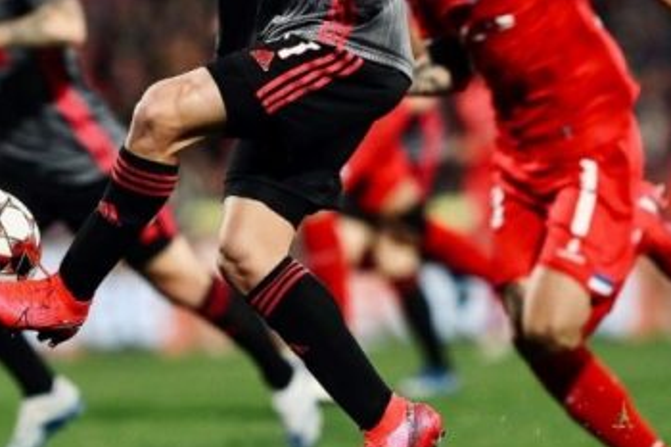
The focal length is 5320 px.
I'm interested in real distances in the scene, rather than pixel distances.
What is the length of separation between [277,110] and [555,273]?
331 centimetres

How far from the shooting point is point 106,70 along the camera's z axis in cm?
4554

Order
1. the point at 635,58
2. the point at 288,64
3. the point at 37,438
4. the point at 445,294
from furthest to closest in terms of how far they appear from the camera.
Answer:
the point at 635,58 → the point at 445,294 → the point at 37,438 → the point at 288,64

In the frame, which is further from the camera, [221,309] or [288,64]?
[221,309]

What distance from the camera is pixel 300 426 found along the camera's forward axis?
21397mm

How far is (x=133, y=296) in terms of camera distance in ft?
133

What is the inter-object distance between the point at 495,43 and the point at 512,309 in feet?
3.03

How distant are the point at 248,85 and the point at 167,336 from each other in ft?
86.6

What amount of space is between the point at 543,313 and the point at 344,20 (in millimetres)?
3044

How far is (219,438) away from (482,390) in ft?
18.3

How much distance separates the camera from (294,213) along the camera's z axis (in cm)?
1493

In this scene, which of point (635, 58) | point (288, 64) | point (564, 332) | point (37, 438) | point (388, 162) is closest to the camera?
point (288, 64)

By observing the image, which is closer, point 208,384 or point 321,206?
point 321,206

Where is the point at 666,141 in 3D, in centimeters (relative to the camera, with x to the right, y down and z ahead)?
(297, -74, 4795)

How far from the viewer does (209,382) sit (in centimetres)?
3317

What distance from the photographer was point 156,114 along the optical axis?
14396 millimetres

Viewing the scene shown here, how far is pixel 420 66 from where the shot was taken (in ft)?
60.3

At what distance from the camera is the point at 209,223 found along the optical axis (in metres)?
41.4

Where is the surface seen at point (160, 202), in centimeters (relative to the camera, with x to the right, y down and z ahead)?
(-49, -6, 1481)

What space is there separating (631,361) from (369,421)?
21.4 m

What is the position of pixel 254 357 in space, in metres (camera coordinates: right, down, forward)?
(-0.33, 0.54, 21.61)

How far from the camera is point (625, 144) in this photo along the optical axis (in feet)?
60.0

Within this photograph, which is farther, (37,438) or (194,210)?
(194,210)
